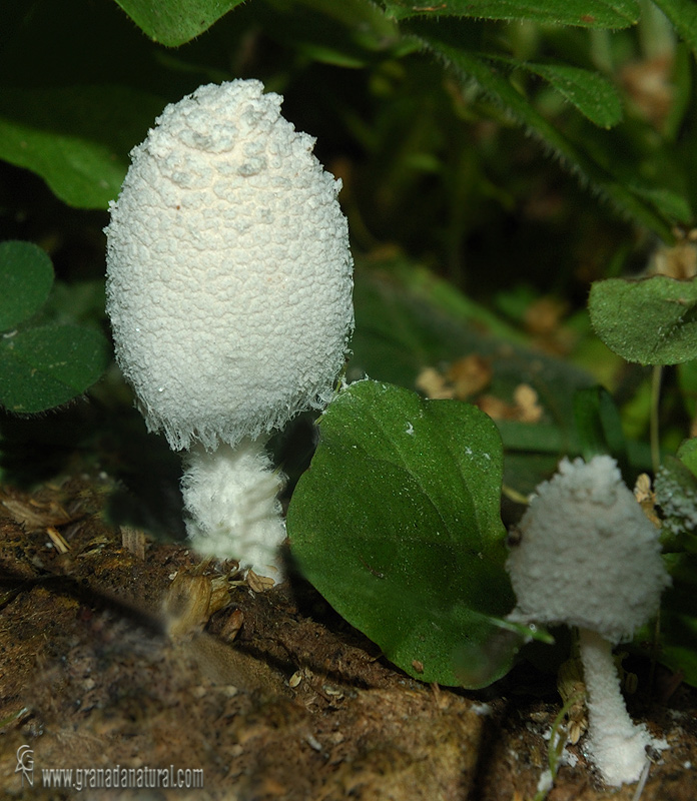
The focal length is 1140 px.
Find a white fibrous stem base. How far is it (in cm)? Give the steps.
Location: (611, 715)
Opposite edges: (587, 629), (627, 783)
Apparent size = sqrt((627 - 587)^2 + (783 - 629)^2) = 159 px
Actual size ≈ 1.6 cm
Depth = focal length * actual size / apparent size = 1140 * 1.6 / 159 = 11.5 cm
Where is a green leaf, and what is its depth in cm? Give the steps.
Location: (411, 531)
Opposite edges: (360, 383), (462, 684)
Apparent size = sqrt((462 - 360)^2 + (684 - 383)^2) = 318 px
Actual size ≈ 3.3 cm
Depth = focal length * actual size / apparent size = 1140 * 3.3 / 318 = 11.8 cm
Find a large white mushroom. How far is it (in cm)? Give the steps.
Location: (229, 300)
Opposite edges: (225, 84), (241, 565)
Apparent size = sqrt((241 - 225)^2 + (565 - 84)^2) = 481 px
Actual size ≈ 4.7 cm
Depth = focal length * actual size / apparent size = 1140 * 4.7 / 481 = 11.1 cm
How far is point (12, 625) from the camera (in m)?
0.12
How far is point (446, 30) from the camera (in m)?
0.15
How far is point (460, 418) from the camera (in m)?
0.13
